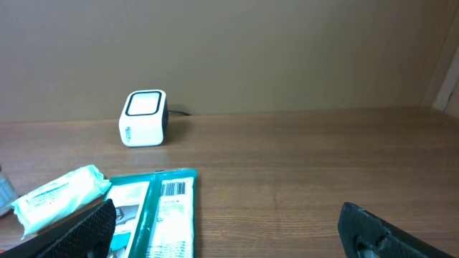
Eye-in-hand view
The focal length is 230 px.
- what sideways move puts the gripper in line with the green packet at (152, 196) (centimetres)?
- That's 10.8 cm to the left.
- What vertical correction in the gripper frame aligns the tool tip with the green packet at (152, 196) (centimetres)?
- It's 15.6 cm down.
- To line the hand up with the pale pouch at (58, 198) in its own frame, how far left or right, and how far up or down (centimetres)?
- The gripper should go 24.0 cm to the left and 15.5 cm down.
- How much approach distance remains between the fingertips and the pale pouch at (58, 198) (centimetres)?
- 18.2 cm along the approach axis.
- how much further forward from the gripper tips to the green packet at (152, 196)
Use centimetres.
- 18.9 cm in the pointing direction.
